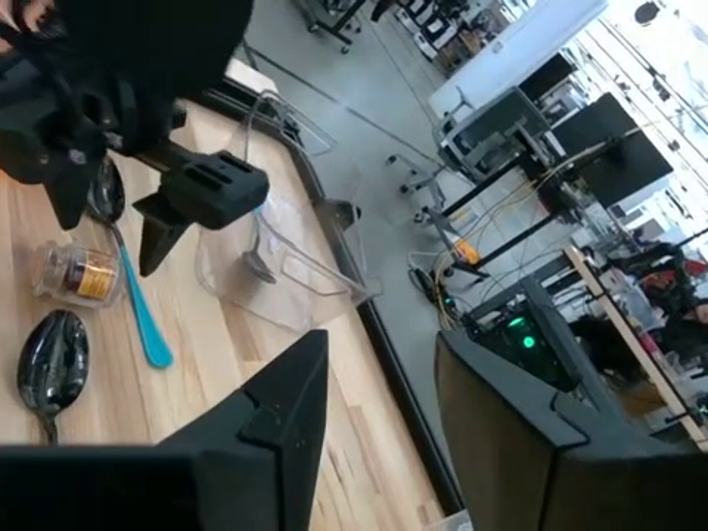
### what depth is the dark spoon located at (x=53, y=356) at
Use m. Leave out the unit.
0.301

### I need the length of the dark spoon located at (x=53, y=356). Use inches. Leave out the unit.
2.5

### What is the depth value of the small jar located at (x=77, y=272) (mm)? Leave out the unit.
332

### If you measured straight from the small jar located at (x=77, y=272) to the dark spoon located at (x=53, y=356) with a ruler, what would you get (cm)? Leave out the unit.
6.1

